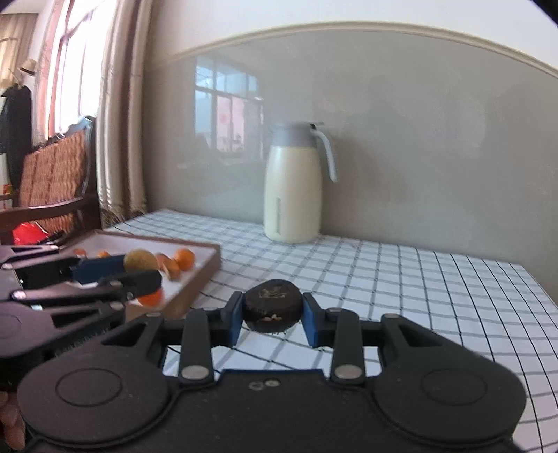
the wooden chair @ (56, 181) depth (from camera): 970 mm
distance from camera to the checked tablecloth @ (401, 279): 439 mm
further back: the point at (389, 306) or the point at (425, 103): the point at (425, 103)
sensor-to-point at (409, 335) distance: 77 mm
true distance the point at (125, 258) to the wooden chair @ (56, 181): 1313 mm
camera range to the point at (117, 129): 742 mm
